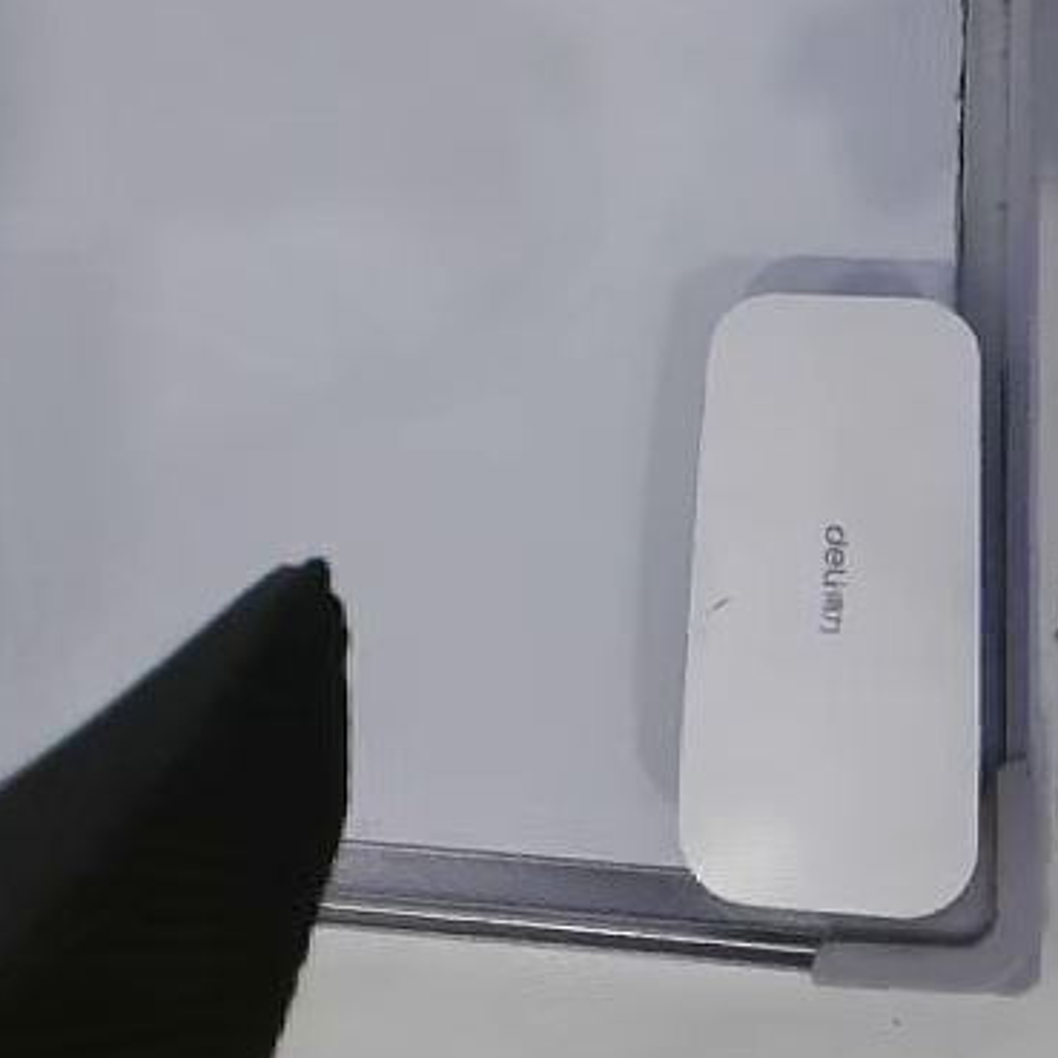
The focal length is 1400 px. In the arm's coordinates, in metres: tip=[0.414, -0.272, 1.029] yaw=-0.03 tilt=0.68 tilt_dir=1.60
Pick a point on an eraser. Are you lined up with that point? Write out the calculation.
Eraser: pixel (830, 603)
Spot straight below the gripper: (725, 687)
Offset right in the image: about 0.023 m
Offset up in the image: about 0.017 m
Image right, in the arm's axes = (cos(yaw), sin(yaw)) = (cos(-0.03), sin(-0.03)) = (1.000, -0.030)
Image up, in the arm's axes = (-sin(yaw), cos(yaw)) = (0.030, 1.000)
Move = offset right * image right + offset up * image up = 0.023 * (1.000, -0.030) + 0.017 * (0.030, 1.000) = (0.024, 0.016) m
Goal = tip + move = (0.414, -0.272) + (0.024, 0.016) = (0.438, -0.256) m
Distance to move = sqrt(0.024^2 + 0.016^2) = 0.029 m
Lined up (within 0.02 m)? 0.029 >= 0.02, so no
